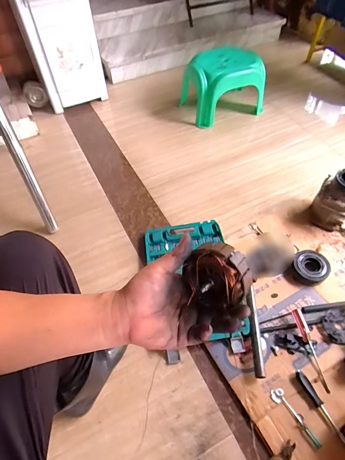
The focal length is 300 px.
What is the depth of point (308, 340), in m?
0.73
